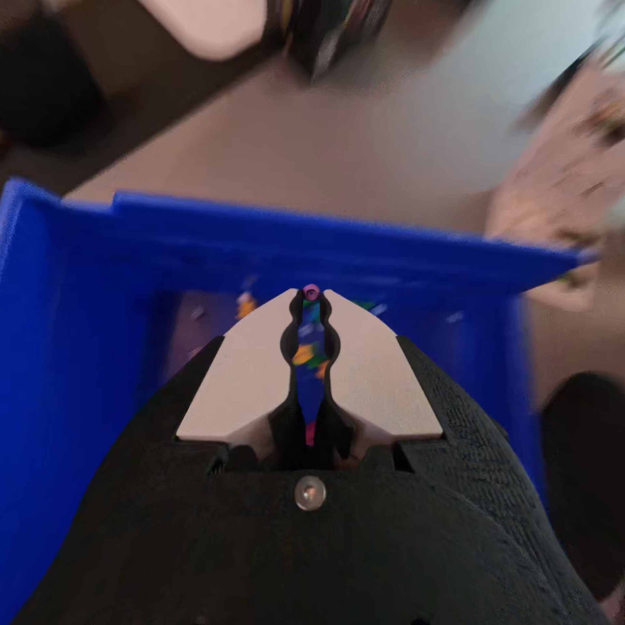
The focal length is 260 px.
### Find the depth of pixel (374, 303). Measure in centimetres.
About 22.4 cm

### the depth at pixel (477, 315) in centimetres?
About 22.4 cm

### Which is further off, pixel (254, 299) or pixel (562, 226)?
Pixel (562, 226)

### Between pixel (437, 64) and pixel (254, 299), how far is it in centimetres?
About 32.0 cm

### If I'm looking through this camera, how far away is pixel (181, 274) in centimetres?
About 17.1 cm

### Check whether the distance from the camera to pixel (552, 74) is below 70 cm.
Yes

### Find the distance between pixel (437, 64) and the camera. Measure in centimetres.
About 28.0 cm

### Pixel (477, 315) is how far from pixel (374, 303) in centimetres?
About 8.8 cm

